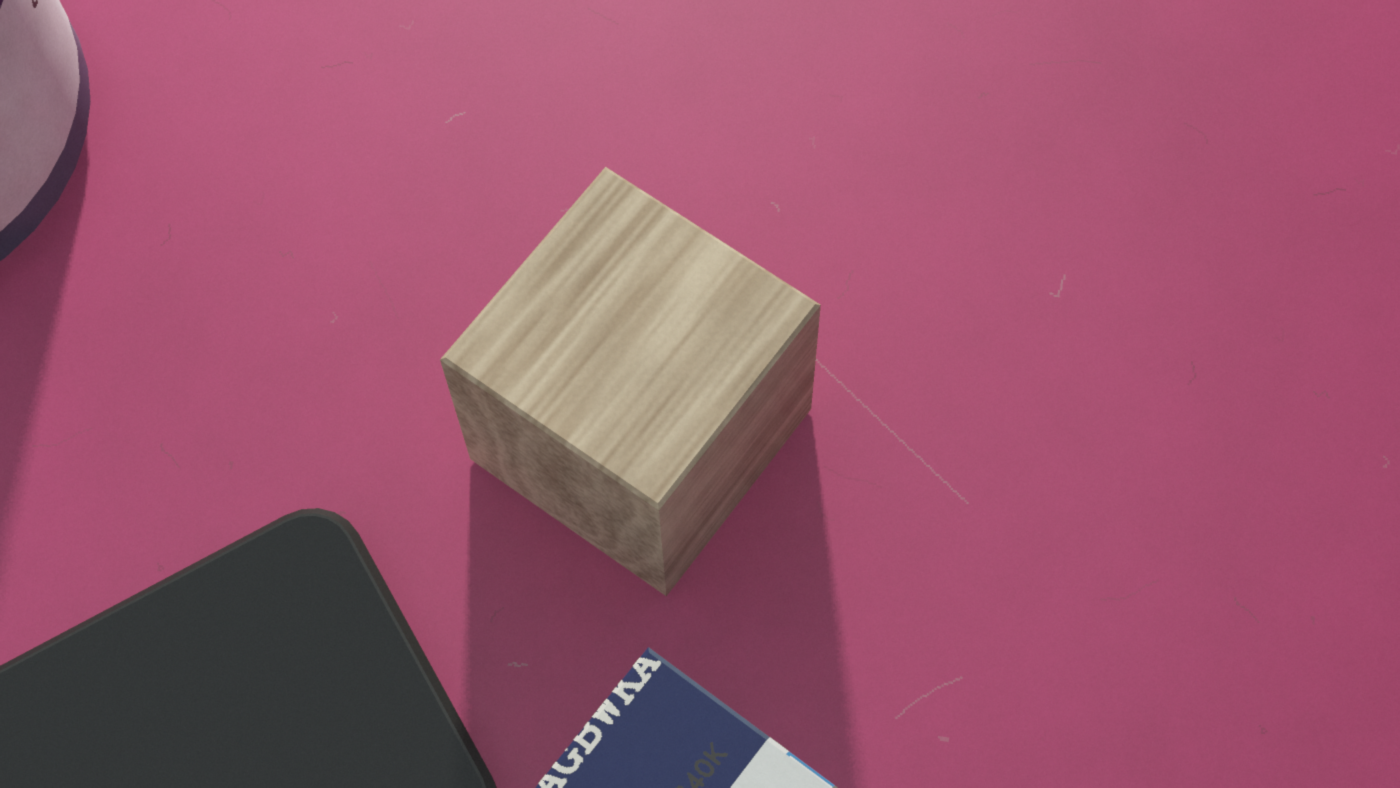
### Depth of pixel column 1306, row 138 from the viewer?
That's 39.4 cm.

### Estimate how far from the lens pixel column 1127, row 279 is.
I'd estimate 38.2 cm.

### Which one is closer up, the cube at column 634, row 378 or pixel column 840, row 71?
The cube at column 634, row 378 is nearer.

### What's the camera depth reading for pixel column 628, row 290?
That's 33.4 cm.

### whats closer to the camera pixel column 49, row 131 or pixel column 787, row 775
Pixel column 787, row 775 is closest.

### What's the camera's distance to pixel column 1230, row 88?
Maybe 39.8 cm.

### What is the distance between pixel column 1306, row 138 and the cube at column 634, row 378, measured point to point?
roughly 14.9 cm

